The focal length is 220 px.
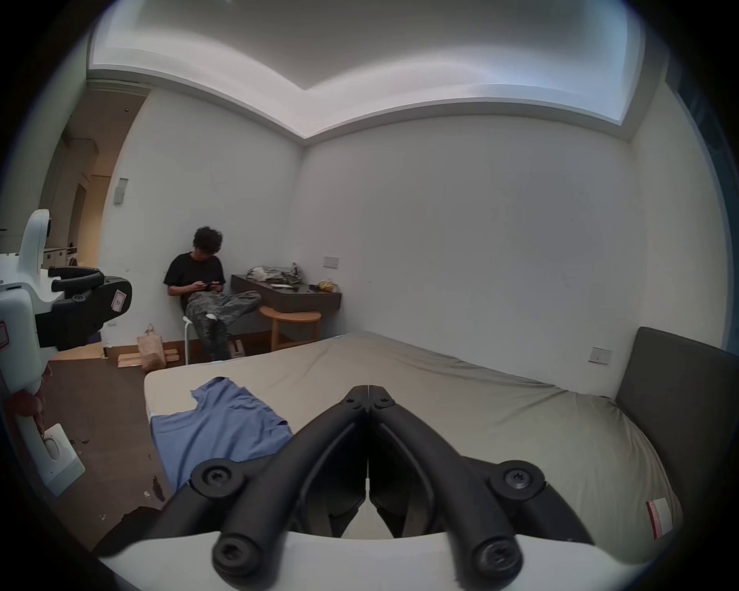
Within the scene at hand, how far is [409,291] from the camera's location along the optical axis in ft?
5.020

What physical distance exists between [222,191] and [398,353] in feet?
6.754

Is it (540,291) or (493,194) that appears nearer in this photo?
(540,291)

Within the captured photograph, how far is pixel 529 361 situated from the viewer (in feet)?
3.543

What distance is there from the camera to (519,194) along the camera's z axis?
1094mm

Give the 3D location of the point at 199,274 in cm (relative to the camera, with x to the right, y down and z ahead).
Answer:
(-136.8, -17.2, 141.0)

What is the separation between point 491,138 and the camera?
3.754 feet

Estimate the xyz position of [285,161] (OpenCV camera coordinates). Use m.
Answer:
(-0.942, -1.505, 2.021)

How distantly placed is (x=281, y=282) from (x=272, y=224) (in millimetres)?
751

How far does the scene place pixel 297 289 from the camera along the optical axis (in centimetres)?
161.5

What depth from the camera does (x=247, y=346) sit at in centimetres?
196.1

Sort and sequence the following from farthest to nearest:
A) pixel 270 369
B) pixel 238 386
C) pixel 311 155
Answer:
pixel 311 155 > pixel 270 369 > pixel 238 386

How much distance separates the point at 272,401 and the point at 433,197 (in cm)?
153.2

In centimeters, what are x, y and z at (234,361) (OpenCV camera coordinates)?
(-60.9, 29.5, 83.1)

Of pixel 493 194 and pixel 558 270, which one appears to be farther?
pixel 493 194

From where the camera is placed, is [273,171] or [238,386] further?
[273,171]

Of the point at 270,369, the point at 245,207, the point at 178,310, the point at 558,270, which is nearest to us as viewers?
the point at 270,369

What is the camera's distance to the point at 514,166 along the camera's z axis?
1091mm

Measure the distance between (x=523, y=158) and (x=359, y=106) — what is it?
1574 mm

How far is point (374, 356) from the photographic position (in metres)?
1.227

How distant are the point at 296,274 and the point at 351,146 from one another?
1.370m

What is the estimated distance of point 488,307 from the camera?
48.77 inches

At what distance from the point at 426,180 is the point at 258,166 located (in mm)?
1669
